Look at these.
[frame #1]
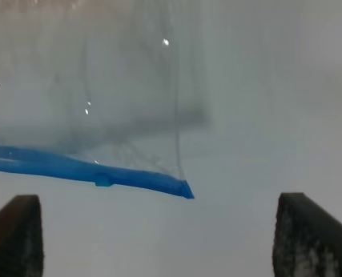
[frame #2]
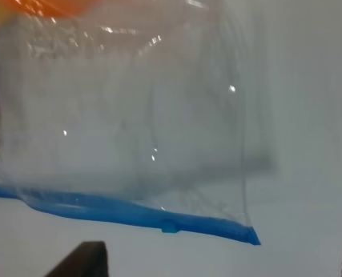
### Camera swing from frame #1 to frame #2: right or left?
Left.

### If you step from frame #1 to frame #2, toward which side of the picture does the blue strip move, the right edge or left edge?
Right edge.

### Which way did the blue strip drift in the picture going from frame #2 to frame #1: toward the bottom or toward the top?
Toward the top.

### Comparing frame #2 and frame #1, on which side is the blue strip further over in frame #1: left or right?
Left.

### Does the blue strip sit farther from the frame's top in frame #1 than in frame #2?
No.

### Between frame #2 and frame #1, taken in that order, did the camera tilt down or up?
Down.

